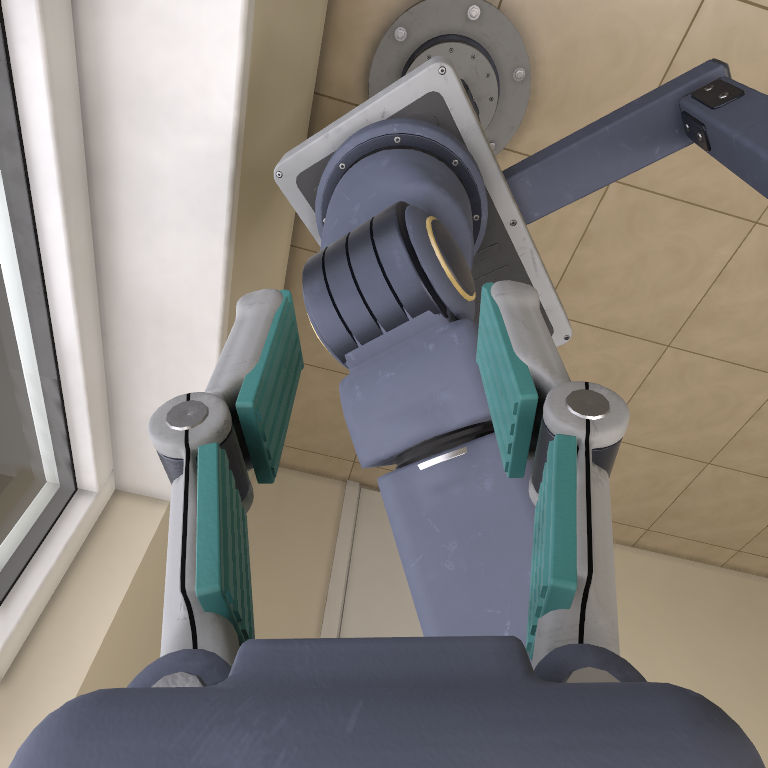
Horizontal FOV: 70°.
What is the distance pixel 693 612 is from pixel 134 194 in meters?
2.324

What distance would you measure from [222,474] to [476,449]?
0.192 meters

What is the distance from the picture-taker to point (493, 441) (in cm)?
27.1

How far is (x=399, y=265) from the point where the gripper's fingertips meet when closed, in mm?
153

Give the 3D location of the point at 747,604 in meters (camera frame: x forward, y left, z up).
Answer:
(2.169, -1.430, -0.867)

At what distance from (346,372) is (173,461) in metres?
1.704

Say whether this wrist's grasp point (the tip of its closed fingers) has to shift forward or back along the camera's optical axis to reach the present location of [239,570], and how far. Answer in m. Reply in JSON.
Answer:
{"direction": "back", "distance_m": 0.046}

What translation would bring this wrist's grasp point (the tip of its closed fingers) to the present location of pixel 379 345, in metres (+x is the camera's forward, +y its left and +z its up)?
(0.165, 0.003, 0.014)

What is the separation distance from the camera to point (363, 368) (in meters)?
0.309

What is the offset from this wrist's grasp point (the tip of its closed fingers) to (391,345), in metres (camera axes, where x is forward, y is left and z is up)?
(0.165, -0.003, 0.014)

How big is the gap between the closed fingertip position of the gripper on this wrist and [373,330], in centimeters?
16.1

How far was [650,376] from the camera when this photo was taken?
1719mm

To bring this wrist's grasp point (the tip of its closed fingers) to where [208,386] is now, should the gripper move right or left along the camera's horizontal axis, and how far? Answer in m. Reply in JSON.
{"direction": "left", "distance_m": 0.037}

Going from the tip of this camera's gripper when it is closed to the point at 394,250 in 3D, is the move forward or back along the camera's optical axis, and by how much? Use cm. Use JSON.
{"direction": "forward", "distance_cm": 14.5}

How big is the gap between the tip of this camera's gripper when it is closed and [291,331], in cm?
2.5

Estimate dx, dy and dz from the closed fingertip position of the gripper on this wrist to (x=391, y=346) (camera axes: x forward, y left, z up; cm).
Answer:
(16.5, -0.3, 1.3)

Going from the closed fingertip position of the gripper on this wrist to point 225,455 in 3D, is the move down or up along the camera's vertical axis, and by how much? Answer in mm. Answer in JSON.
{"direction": "down", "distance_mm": 20}

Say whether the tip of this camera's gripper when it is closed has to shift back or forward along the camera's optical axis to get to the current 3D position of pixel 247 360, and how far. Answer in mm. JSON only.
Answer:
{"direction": "back", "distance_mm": 21}

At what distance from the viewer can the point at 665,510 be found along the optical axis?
2.097 metres

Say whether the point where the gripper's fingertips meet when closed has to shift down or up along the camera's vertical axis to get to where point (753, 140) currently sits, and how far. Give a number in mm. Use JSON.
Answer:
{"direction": "up", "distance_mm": 127}
